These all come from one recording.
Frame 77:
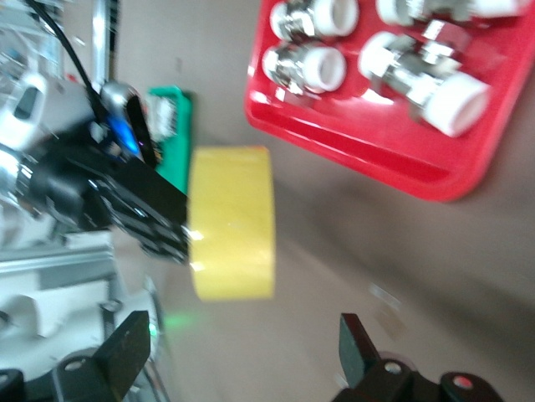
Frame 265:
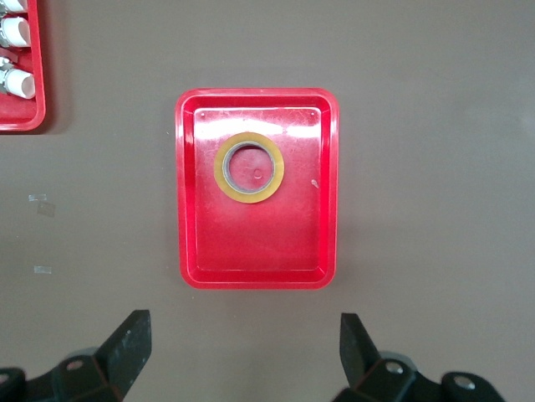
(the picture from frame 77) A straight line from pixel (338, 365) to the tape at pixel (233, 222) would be 27.4 cm long.
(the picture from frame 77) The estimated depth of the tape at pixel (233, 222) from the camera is 20.4 cm.
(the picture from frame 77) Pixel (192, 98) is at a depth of 70.0 cm.
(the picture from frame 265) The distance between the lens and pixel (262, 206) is 56.6 cm.
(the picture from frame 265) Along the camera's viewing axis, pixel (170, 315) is 59.1 cm out.
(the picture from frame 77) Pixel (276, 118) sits 43.8 cm from the camera.
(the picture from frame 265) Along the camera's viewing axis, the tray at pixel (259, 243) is 57.3 cm out.
